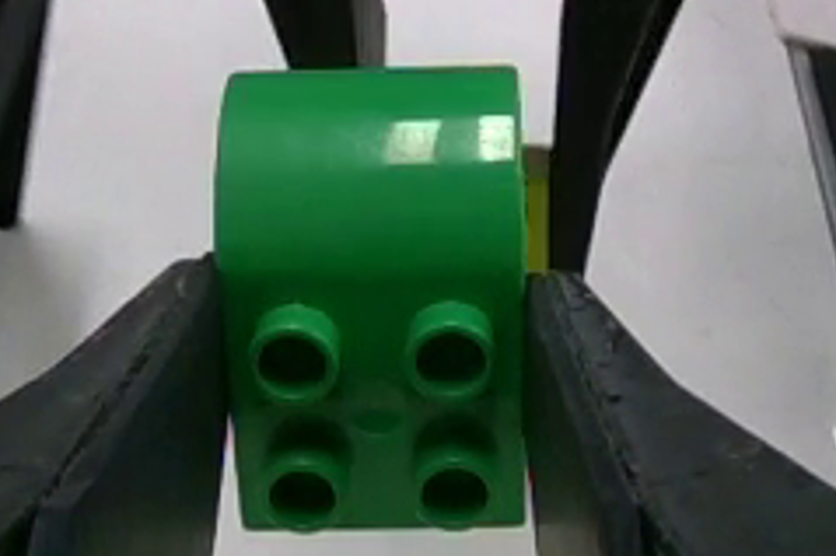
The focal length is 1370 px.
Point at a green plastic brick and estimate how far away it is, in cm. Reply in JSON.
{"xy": [365, 183], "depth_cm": 13.7}
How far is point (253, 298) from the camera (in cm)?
13.8
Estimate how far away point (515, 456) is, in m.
0.144
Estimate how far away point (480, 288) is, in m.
0.138
